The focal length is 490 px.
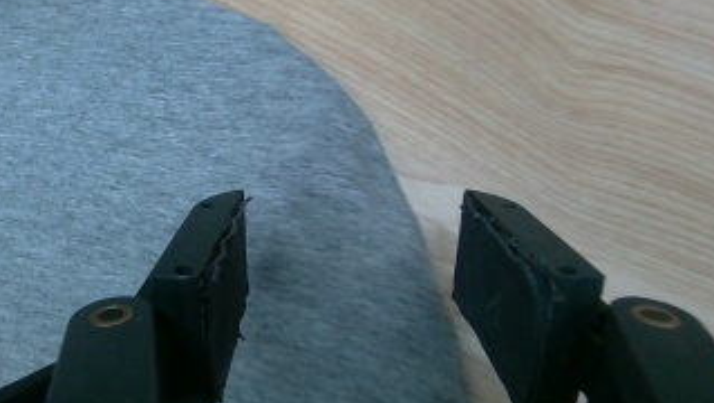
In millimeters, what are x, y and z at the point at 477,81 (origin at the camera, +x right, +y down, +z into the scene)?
(32, -32, 135)

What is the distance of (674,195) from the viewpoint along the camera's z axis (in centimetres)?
12.8

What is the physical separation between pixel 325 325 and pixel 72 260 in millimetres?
67

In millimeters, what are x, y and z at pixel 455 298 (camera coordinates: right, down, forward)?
(24, 24, 121)

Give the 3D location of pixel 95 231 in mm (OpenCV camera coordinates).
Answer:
(-68, 8, 119)

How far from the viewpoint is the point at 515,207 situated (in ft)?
0.30

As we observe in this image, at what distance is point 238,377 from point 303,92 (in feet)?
0.23

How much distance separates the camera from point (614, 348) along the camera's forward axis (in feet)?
0.22

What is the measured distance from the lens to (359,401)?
0.362ft

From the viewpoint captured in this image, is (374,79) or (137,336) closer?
(137,336)

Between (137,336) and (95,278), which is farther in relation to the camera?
(95,278)

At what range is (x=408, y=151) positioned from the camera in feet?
0.42

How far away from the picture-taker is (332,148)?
0.12 meters

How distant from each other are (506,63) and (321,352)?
0.09 m

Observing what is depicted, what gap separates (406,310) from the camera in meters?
0.12

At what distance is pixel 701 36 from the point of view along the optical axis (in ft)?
0.46

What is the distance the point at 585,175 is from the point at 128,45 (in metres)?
0.13

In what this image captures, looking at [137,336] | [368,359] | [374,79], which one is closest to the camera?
[137,336]

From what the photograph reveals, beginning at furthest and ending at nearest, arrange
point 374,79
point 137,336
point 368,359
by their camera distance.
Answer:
point 374,79 → point 368,359 → point 137,336

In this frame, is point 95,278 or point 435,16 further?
point 435,16

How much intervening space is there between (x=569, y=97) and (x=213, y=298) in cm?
10.8

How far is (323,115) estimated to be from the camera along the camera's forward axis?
12.3cm

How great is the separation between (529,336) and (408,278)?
4.5 cm
